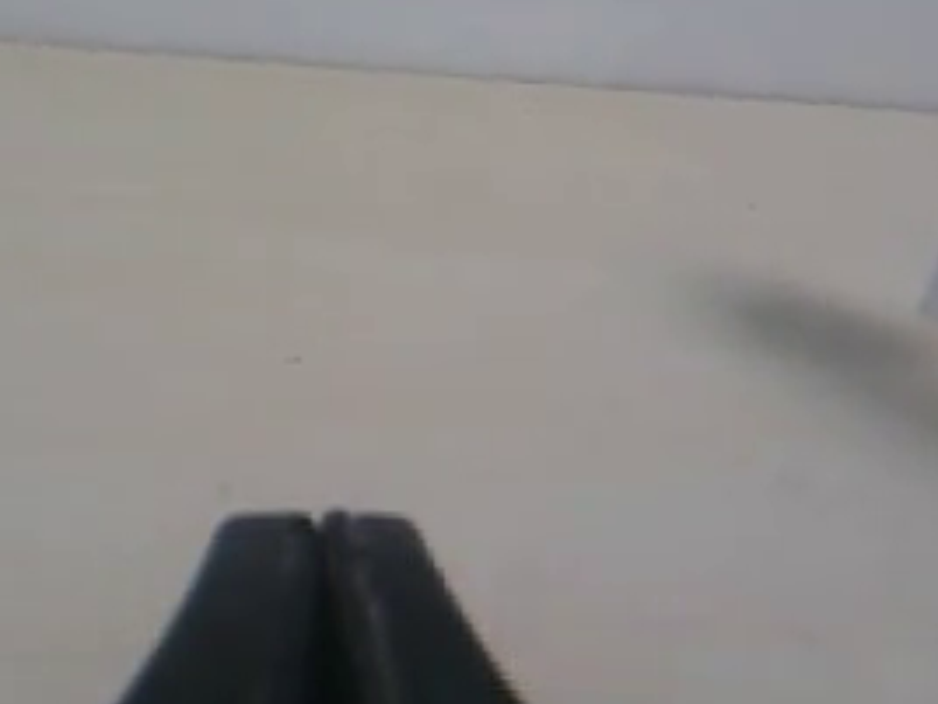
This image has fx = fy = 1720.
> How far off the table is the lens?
It's 33.4 cm up.
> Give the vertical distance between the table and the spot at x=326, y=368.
It's 0.0 cm up.
